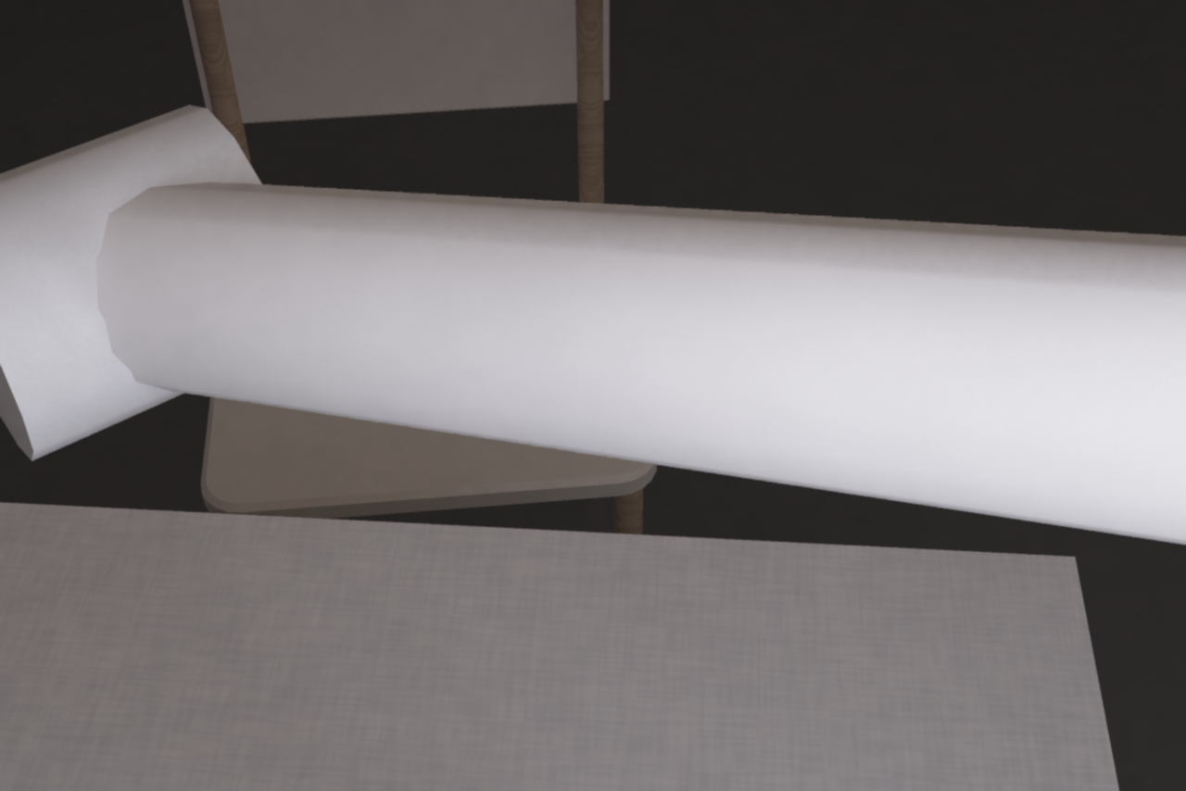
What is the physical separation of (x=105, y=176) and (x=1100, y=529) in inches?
10.03

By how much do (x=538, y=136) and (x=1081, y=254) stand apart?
7.979ft

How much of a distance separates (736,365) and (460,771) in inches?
24.89

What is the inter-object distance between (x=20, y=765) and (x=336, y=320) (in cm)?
64.5

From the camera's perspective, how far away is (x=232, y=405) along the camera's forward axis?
155.4cm

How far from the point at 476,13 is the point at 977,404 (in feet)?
4.469

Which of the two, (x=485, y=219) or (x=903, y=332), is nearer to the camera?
(x=903, y=332)

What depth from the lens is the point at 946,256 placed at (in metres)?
0.283

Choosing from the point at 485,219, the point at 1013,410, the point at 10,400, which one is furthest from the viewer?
the point at 10,400

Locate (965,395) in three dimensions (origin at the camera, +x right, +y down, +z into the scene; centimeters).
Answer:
(6.5, 0.0, 27.2)

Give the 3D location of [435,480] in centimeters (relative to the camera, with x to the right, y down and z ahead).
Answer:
(-15.0, 8.1, 148.0)

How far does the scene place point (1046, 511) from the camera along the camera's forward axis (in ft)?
0.914

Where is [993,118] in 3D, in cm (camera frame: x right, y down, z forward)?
(69.3, -48.0, 269.0)

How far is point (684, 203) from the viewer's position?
2527mm

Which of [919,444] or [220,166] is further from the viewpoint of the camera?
[220,166]

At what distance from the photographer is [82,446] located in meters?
2.150

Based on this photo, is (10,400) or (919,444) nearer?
(919,444)

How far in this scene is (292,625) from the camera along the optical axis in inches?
37.50

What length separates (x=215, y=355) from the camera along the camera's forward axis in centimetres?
36.8

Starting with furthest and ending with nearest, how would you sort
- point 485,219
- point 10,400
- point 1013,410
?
point 10,400 > point 485,219 > point 1013,410

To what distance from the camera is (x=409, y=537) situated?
1002 millimetres

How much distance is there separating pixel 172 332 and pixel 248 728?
1.890ft

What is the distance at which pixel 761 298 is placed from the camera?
29.4 cm
